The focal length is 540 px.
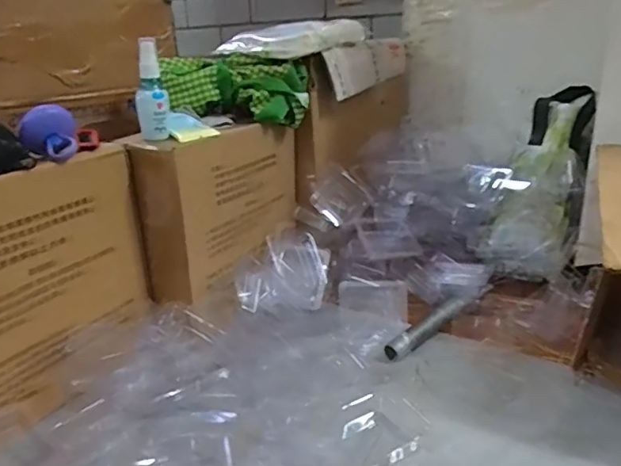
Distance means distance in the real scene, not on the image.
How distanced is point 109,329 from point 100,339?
1.7 centimetres

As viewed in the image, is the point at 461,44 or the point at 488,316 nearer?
the point at 488,316

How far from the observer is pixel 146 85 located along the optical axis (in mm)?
655

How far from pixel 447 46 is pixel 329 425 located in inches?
31.31

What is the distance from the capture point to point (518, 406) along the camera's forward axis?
1.955ft

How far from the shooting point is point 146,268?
0.694 m

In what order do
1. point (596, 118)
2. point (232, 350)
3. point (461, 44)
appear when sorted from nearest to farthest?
point (232, 350) < point (596, 118) < point (461, 44)

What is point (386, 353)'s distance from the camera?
67.4cm

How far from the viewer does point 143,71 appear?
25.51 inches

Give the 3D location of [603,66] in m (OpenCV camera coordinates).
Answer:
(0.429, -0.244, 0.802)

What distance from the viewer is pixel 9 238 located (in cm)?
52.8

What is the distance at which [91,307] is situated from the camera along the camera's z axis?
63.4cm

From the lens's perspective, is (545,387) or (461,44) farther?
(461,44)

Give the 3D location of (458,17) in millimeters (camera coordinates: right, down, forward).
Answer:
(281, -410, 1032)

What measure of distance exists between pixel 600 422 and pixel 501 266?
1.063ft

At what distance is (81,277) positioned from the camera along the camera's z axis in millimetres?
619

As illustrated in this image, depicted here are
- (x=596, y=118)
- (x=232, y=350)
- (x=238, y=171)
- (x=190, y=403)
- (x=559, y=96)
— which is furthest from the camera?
(x=559, y=96)

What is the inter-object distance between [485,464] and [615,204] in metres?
0.314

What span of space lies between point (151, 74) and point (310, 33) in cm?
24.9

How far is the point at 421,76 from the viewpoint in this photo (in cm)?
110.9

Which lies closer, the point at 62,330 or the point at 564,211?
the point at 62,330

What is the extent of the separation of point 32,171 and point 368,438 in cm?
44.3

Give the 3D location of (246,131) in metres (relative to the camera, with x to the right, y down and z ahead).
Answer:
(-0.090, -0.143, 0.751)
